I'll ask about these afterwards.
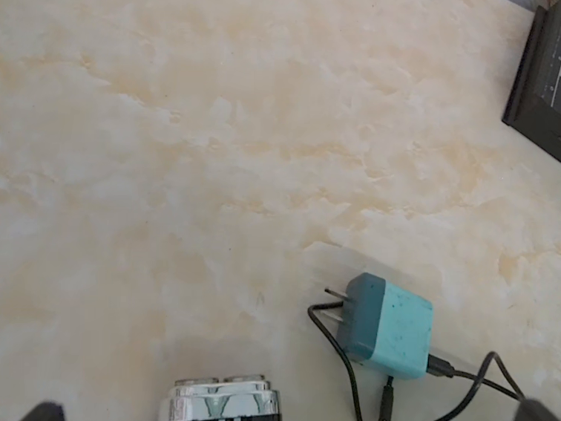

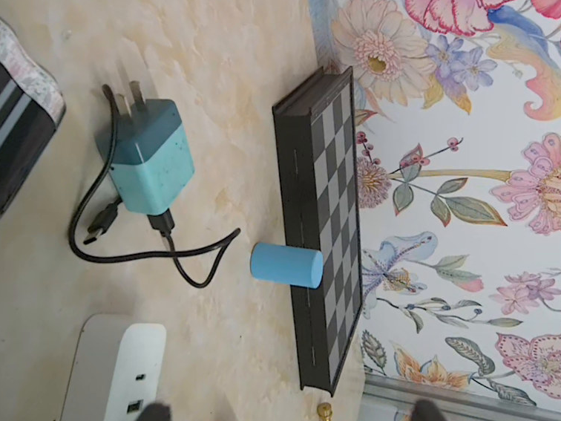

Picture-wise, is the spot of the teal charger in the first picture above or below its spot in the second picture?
Below.
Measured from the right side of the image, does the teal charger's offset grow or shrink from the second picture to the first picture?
Shrink.
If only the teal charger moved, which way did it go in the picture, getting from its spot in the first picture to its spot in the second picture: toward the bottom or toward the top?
Toward the top.
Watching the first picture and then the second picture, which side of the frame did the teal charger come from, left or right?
Right.
